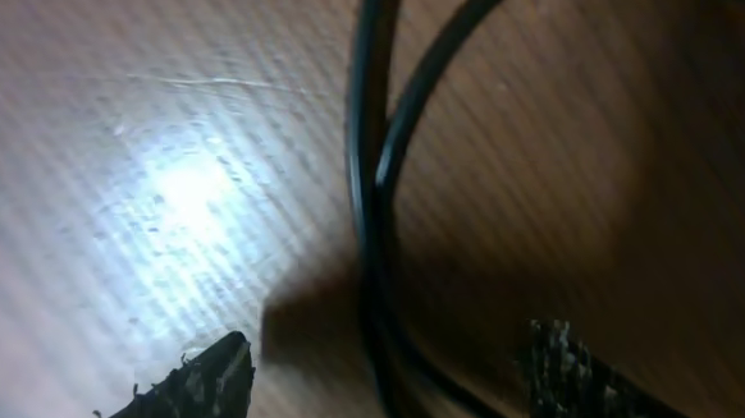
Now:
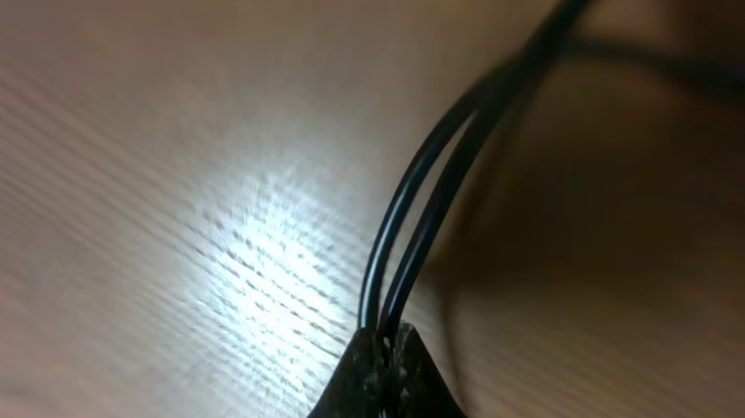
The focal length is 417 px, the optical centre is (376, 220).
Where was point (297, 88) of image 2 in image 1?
[513, 58]
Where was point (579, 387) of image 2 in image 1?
out of view
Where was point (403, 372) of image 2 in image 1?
on the gripper
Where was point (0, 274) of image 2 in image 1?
out of view
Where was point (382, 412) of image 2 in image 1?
on the gripper
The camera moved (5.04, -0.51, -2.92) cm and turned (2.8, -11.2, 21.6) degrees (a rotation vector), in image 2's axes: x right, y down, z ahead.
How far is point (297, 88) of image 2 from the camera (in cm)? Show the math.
Match in image 1: (513, 58)
Lens distortion: small
Corrected for the turn = (513, 58) rotated by (-2.8, 11.2, -21.6) degrees = (533, 14)
Disparity in x = 533 − 297 = 236 px
Pixels from centre = 533 − 376 = 157 px
Depth = (focal length × move right − pixels from centre × move ahead) / disparity = (417 × 5.04 − 157 × (-2.92)) / 236 = (2101.68 − (-458.44)) / 236 = 2560.12 / 236 = 10.8 cm
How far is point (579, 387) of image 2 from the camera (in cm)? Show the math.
Match in image 1: out of view, so can't triangulate
Estimated depth ≈ 11.5 cm
